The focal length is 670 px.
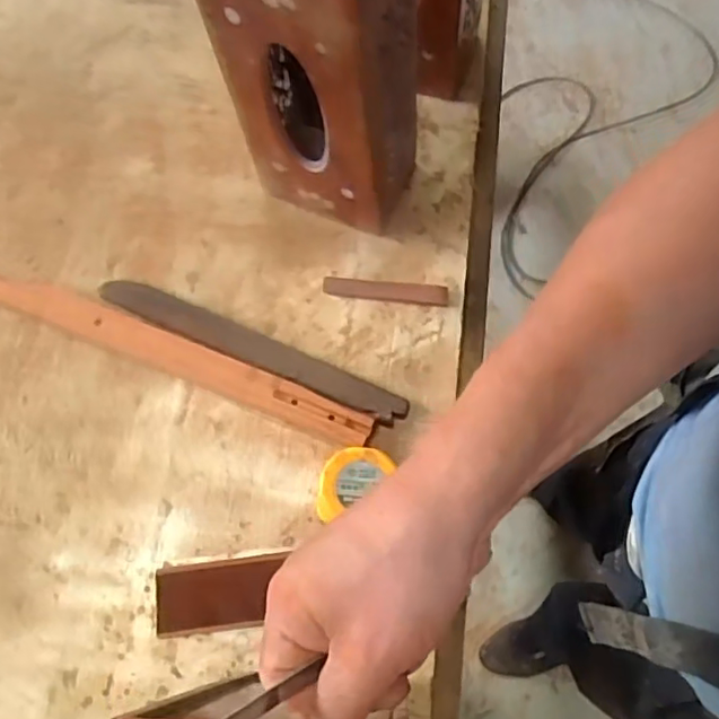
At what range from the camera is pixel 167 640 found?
0.53 m

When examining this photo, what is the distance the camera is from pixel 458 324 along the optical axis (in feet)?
2.02

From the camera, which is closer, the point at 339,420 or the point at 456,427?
the point at 456,427

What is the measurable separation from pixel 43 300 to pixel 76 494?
17.5 cm

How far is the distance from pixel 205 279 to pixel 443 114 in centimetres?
28.9

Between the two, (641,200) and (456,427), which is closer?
(456,427)

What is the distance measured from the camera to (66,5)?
786mm

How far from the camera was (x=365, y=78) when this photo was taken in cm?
48.7

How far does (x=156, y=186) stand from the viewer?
69.8cm

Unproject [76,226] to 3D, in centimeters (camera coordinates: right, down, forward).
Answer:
(-26.4, -12.0, 68.8)

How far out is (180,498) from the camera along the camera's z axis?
573mm

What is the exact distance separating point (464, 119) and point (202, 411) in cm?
39.0

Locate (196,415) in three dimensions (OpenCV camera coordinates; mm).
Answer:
(-139, 53, 602)

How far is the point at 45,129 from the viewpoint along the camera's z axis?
736 mm

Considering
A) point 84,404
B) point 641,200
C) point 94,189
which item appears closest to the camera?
point 641,200

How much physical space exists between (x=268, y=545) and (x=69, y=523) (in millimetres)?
166

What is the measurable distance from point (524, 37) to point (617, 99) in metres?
0.29

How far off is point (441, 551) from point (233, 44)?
0.41 m

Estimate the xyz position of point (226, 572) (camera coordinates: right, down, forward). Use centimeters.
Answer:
(-10.7, 17.8, 54.9)

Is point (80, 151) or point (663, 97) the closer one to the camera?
point (80, 151)

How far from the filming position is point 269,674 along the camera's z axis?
262 millimetres

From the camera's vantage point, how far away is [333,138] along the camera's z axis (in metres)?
0.56

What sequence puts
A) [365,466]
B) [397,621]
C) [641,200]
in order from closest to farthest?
[397,621], [641,200], [365,466]
